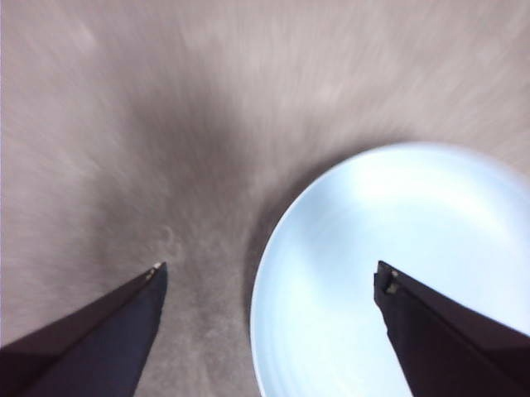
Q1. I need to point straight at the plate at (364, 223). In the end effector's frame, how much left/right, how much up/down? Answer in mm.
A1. 59 right / 25 down

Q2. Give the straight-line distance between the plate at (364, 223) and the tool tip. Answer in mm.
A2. 119

